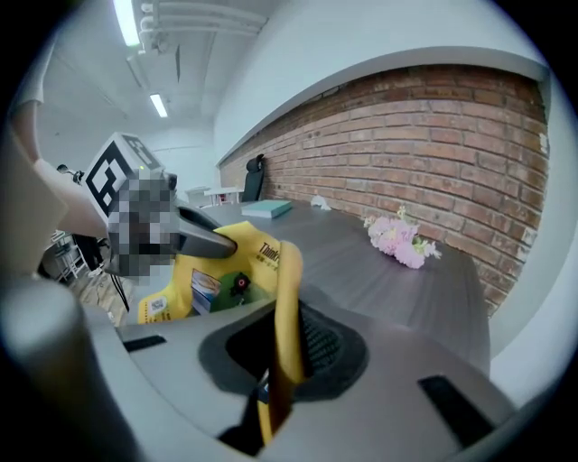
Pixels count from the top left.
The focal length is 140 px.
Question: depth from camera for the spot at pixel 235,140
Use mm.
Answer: It's about 1615 millimetres away.

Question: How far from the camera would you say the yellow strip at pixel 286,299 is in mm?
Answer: About 89 millimetres.

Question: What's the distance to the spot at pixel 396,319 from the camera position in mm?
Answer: Roughly 143 millimetres from the viewpoint.

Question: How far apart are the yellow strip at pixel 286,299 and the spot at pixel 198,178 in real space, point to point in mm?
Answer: Straight line: 4926 millimetres.

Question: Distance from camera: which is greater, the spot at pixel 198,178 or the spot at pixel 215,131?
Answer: I'd go with the spot at pixel 198,178.

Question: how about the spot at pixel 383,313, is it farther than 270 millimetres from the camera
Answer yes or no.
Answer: no

